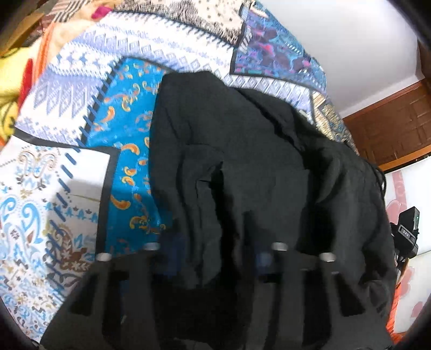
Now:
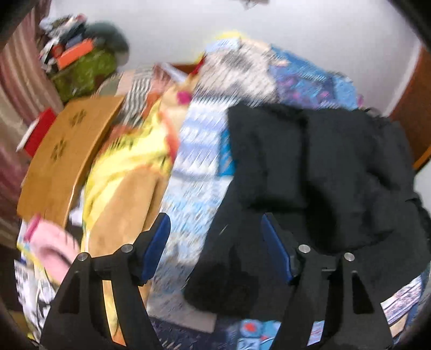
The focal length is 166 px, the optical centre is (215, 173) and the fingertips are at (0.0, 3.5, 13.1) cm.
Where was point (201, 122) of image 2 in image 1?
[101, 40]
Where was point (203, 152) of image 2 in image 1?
[74, 89]
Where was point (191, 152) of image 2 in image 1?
[57, 89]
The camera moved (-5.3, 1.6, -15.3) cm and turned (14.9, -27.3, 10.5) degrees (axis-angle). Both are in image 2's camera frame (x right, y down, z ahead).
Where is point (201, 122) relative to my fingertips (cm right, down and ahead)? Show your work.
Same point in image 1: (101, 40)
Lens distortion: too large to triangulate
Estimated depth ≈ 34.6 cm
Right of the camera ≈ -3.0 cm
Down from the camera ≈ -11.1 cm
From the fingertips = (right, down, depth) − fingertips = (-3.0, -11.1, 34.6) − (0.0, 3.5, 13.1) = (-3.0, -14.6, 21.5) cm
If I closed now, would that point be between the fingertips? no
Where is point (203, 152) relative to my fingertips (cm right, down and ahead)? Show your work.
Same point in image 1: (74, 89)
Lens distortion: too large to triangulate
Estimated depth ≈ 30.4 cm
Right of the camera = (x − centre x) × depth / focal length = (203 − 215) × 30.4 / 166 = -2.2 cm
Down from the camera = (y − centre y) × depth / focal length = (152 − 173) × 30.4 / 166 = -3.8 cm
From the fingertips = (right, down, depth) − fingertips = (-2.2, -3.8, 30.4) − (0.0, 3.5, 13.1) = (-2.2, -7.3, 17.3) cm
If I closed now, would that point be between the fingertips? no
